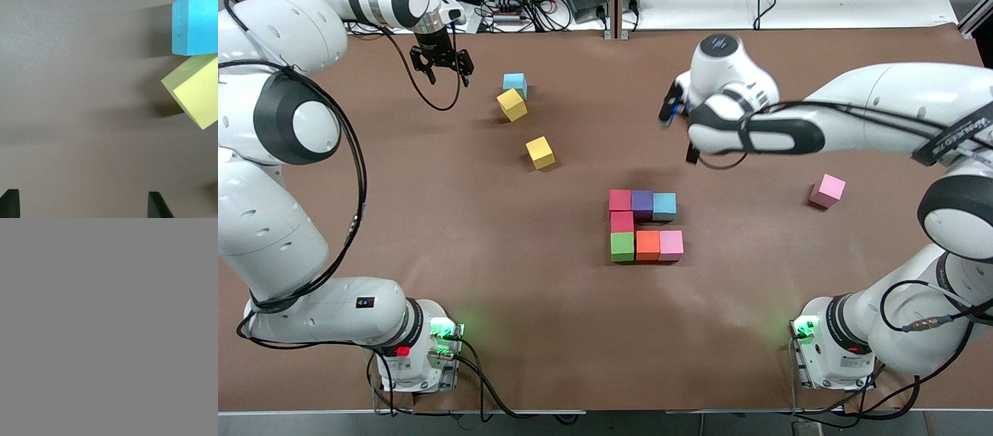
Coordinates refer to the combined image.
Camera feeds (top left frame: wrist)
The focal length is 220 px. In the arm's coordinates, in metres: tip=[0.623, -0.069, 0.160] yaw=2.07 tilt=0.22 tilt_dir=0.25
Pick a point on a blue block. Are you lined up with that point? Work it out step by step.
Blue block: at (214, 20)
Going straight down, the gripper lands at: (96, 129)
Offset right in the picture ≈ 0.121 m
Offset up in the picture ≈ 0.137 m
Picture right, in the arm's axes = (cos(yaw), sin(yaw)) = (cos(2.07), sin(2.07)) = (-0.479, 0.878)
Picture up, in the arm's axes = (-sin(yaw), cos(yaw)) = (-0.878, -0.479)
Move = offset right × picture right + offset up × picture up = 0.121 × (-0.479, 0.878) + 0.137 × (-0.878, -0.479) = (-0.178, 0.041) m
Goal = tip + move = (0.623, -0.069) + (-0.178, 0.041) = (0.445, -0.028) m
Distance to move = √((-0.178)² + 0.041²) = 0.183 m
Lined up (within 0.02 m)? 0.183 ≥ 0.02, so no
